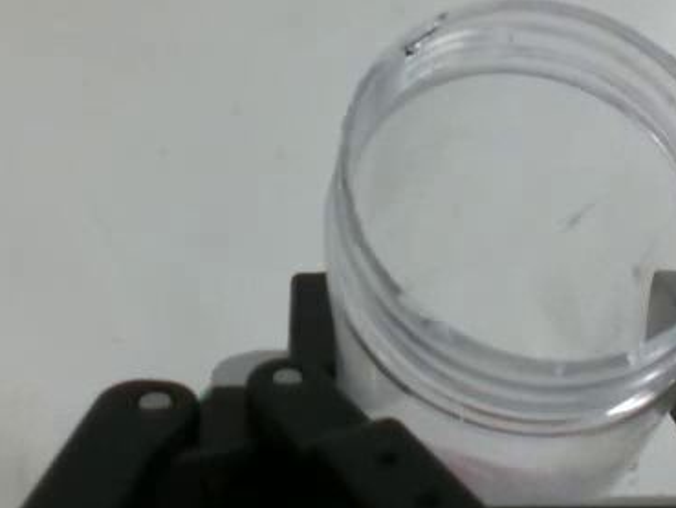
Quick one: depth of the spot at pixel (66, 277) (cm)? ~55.4 cm.
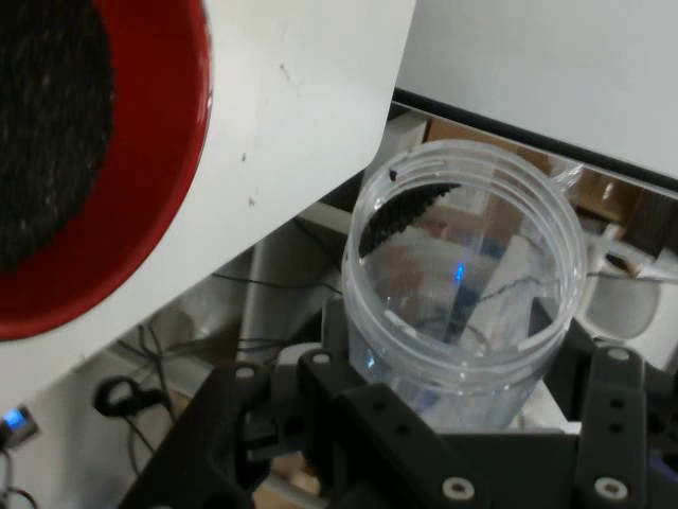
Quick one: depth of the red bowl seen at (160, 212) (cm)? ~29.3 cm.
